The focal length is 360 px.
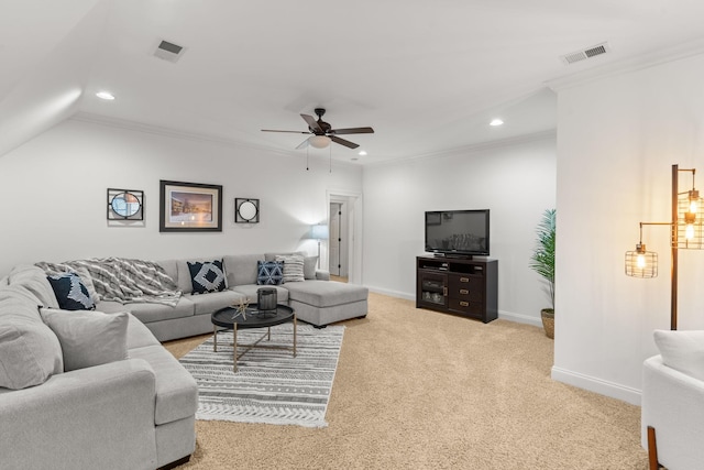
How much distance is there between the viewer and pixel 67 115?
155 inches

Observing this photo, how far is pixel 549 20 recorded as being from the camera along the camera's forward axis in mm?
2223

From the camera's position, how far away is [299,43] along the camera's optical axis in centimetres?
255

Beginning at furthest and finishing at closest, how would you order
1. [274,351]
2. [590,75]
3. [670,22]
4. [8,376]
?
1. [274,351]
2. [590,75]
3. [670,22]
4. [8,376]

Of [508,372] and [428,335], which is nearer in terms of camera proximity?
[508,372]

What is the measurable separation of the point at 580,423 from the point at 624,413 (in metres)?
0.42

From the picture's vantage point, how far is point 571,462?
201 centimetres

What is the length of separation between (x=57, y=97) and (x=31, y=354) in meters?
2.43

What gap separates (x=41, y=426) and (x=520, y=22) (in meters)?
3.27

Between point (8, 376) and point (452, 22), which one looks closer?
point (8, 376)

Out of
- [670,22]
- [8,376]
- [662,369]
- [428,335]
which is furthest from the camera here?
[428,335]

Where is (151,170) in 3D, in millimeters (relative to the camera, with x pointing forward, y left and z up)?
(4762, 2655, 858)

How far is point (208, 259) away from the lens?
5.06 meters

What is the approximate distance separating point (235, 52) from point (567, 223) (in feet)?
9.79

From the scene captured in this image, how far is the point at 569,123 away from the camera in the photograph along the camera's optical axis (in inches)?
119

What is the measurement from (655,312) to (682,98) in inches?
59.9

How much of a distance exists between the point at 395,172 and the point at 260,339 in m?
4.10

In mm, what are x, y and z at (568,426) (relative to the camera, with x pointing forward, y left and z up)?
(2381, -1430, -1266)

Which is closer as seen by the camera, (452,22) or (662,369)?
(662,369)

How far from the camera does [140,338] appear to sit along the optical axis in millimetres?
2730

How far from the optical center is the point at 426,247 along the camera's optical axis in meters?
5.95

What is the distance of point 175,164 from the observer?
496 cm

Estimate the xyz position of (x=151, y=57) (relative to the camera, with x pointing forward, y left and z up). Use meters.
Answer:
(2.80, 1.56, 1.38)
